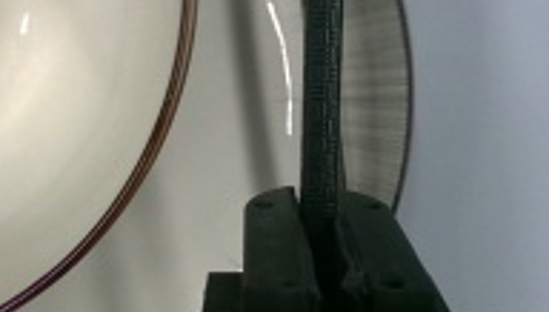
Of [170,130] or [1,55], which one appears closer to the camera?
[1,55]

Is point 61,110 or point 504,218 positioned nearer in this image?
point 61,110

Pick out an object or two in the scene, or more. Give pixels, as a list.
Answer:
- thin black chopstick (313, 32)

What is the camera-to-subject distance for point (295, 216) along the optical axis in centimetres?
9.6

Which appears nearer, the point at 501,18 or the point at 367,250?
the point at 367,250

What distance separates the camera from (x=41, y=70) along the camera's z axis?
0.463ft

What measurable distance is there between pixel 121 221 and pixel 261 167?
1.57 inches

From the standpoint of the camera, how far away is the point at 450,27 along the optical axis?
18.0cm

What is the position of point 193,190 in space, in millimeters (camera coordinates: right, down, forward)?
(-22, 9, 165)

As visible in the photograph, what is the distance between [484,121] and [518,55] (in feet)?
0.070

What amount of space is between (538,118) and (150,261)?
0.122m

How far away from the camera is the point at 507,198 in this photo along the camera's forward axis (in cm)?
19.0

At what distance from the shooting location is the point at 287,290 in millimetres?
75

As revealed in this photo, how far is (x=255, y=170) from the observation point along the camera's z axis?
0.168 m

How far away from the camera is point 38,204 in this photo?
0.143m

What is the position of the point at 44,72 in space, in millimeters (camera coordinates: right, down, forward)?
(-52, -19, 141)

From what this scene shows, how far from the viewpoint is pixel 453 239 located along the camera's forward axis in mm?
188

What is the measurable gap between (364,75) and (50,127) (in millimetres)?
76
